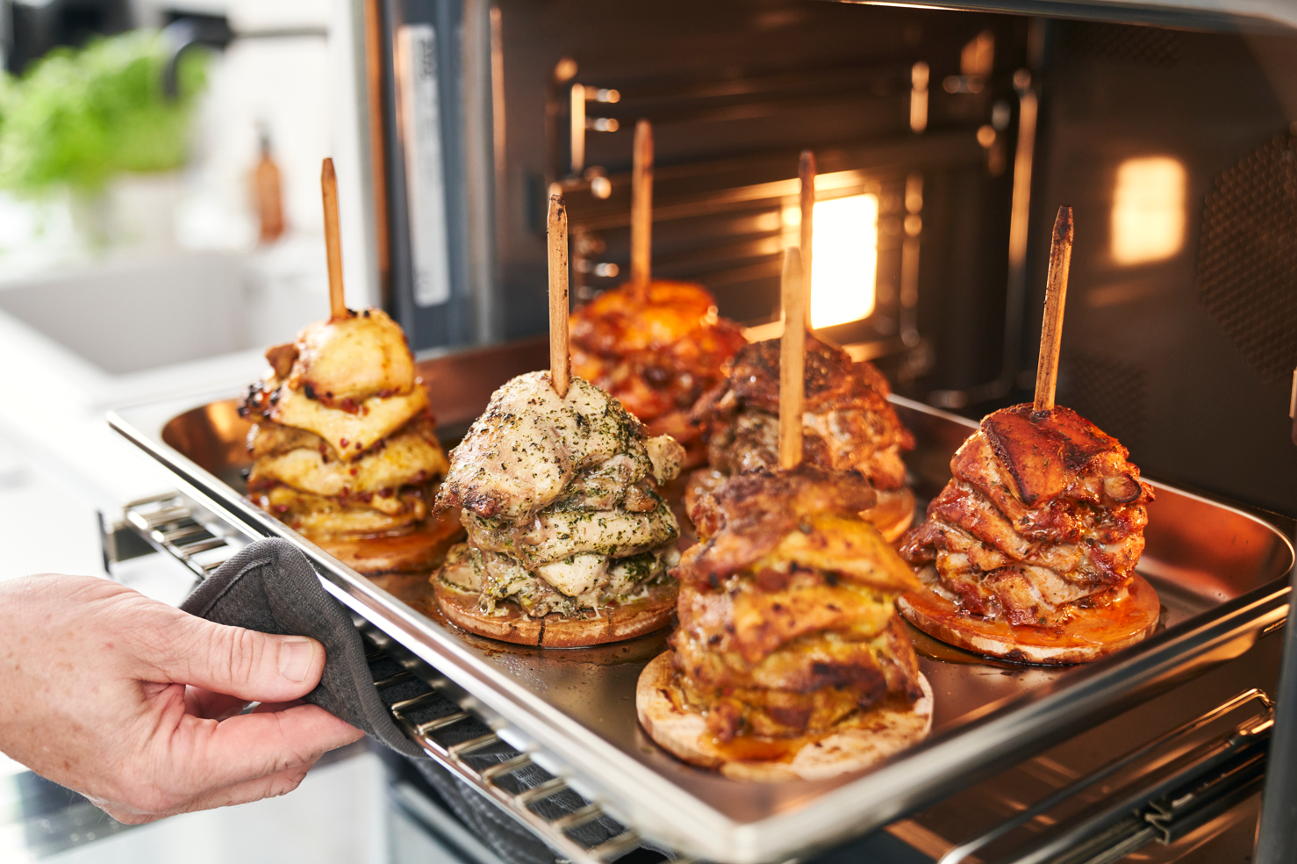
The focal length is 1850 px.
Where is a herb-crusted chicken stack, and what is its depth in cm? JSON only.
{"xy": [559, 521], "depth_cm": 72.7}
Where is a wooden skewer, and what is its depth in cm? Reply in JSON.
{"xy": [792, 362], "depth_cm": 61.0}
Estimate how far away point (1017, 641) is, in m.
0.703
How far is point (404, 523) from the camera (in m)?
0.818
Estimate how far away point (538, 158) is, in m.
0.920
